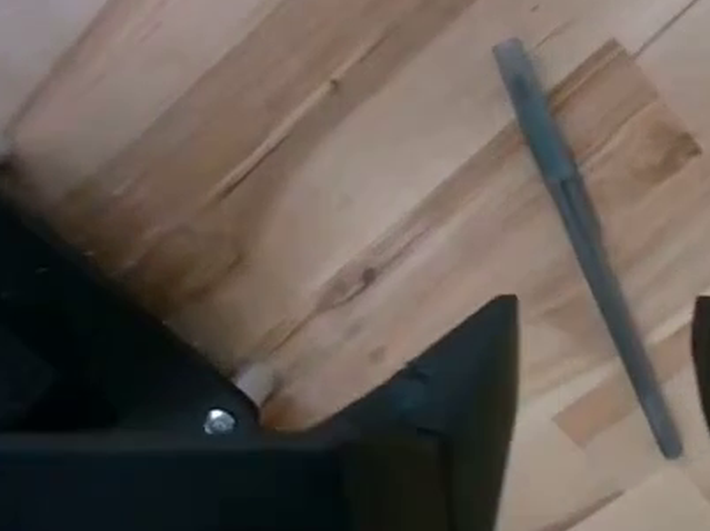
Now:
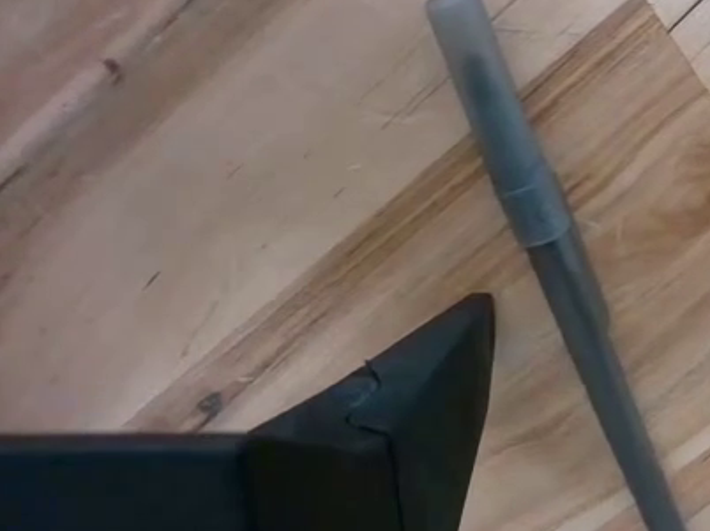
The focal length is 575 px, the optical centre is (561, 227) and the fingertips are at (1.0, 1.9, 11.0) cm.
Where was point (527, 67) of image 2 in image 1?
[550, 81]
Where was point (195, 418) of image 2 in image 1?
[359, 285]
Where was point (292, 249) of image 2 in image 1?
[421, 181]
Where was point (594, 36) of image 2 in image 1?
[588, 63]
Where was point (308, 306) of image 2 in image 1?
[425, 217]
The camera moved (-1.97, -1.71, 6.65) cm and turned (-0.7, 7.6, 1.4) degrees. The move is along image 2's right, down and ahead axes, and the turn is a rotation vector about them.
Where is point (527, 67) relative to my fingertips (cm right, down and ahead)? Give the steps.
In image 1: (550, 81)
Lens distortion: small
With the camera's turn undone = (550, 81) rotated by (0.7, -7.6, -1.4) degrees = (469, 73)
Parallax in x = 469 - 527 = -58 px
Pixels from centre = 469 - 561 = -92 px
Depth = (focal length * move right - pixels from centre * move ahead) / parallax = (575 * (-1.97) - (-92) * 6.65) / (-58) = (-1132.75 - (-611.8)) / (-58) = -520.95 / (-58) = 9.0 cm
Right of the camera = (x - centre x) * depth / focal length = (527 - 561) * 9.0 / 575 = -0.5 cm
Down from the camera = (y - centre y) * depth / focal length = (67 - 227) * 9.0 / 575 = -2.5 cm
Offset = (right, down, depth) - fingertips = (-0.5, -2.5, 9.0) - (1.0, 1.9, 11.0) = (-1.5, -4.4, -2.0) cm
Between the fingers? no
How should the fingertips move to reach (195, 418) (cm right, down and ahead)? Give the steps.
In image 1: (359, 285)
Lens distortion: small
With the camera's turn undone = (359, 285) rotated by (0.7, -7.6, -1.4) degrees = (270, 287)
Parallax in y = 287 - 418 = -131 px
Pixels from centre = 287 - 227 = 60 px
Depth = (focal length * move down - pixels from centre * move ahead) / parallax = (575 * (-1.71) - 60 * 6.65) / (-131) = (-983.25 - 399) / (-131) = -1382.25 / (-131) = 10.6 cm
Right of the camera ≈ -6.9 cm
Down from the camera ≈ 3.6 cm
Offset = (right, down, depth) - fingertips = (-6.9, 3.6, 10.6) - (1.0, 1.9, 11.0) = (-7.9, 1.7, -0.4) cm
Between the fingers? no
